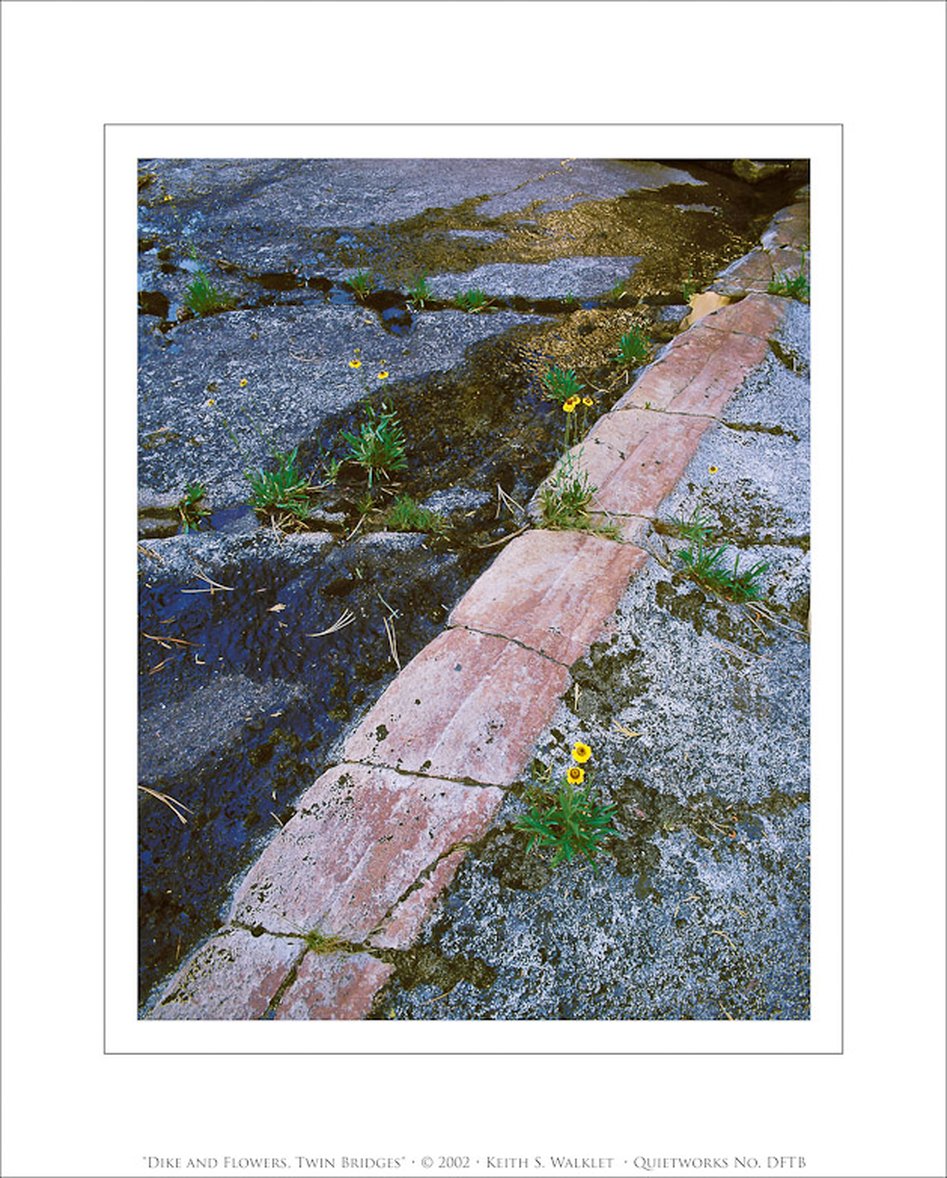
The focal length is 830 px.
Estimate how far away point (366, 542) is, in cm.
148.3
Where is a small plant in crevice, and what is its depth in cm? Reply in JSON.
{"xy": [568, 816], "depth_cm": 106.7}
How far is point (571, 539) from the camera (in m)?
1.445
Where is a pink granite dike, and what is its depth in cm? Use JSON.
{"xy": [473, 695], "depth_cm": 121.8}
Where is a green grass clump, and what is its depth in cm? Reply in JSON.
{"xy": [720, 573], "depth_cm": 135.6}
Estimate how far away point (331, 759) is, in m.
1.193
